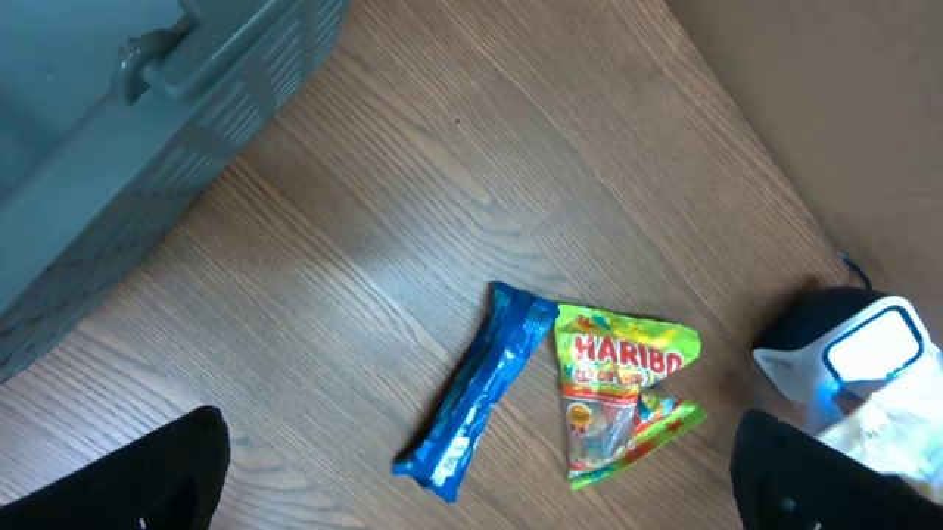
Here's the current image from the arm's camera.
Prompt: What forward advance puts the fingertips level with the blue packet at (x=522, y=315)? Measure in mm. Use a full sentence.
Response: Ignoring sideways offset, the blue packet at (x=522, y=315) is ahead of the fingertips along the tool axis by 261 mm.

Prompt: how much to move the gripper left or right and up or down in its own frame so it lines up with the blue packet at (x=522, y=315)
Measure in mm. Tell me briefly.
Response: Go 39 mm right and 135 mm down.

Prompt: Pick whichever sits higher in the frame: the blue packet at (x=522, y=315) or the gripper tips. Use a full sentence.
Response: The blue packet at (x=522, y=315) is higher in the frame.

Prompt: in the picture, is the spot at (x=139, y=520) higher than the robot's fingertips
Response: No.

